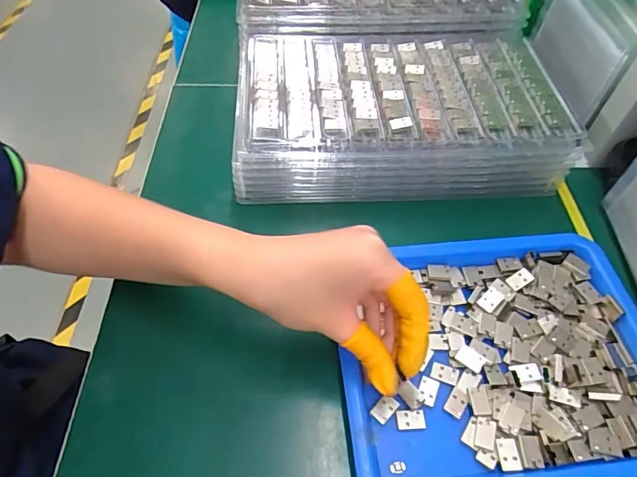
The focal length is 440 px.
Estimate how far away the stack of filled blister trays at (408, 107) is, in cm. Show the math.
Endpoints: (233, 132), (585, 132)
True span: about 33.8 cm
Apparent span = 585 - 233 = 352 px
Distance from the camera = focal length * true span / apparent span = 440 * 33.8 / 352 = 42.2 cm
